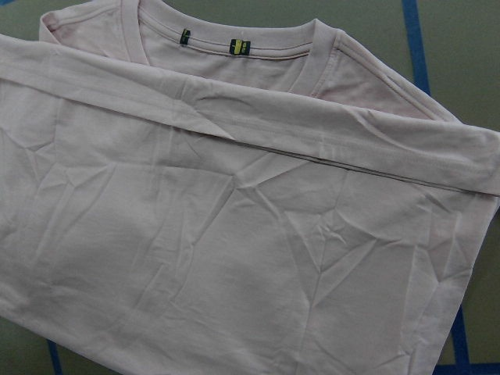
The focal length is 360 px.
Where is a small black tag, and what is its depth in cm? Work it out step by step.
Location: (238, 47)
Endpoints: (229, 46), (249, 49)
Span in pixels = sqrt((249 - 229)^2 + (49 - 46)^2) = 20 px
Actual span: about 1.7 cm
Distance = focal length * actual span / span in pixels = 360 * 1.7 / 20 = 30.6 cm
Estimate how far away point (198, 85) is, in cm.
31.4
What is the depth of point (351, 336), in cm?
30.0
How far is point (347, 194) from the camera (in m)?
0.292
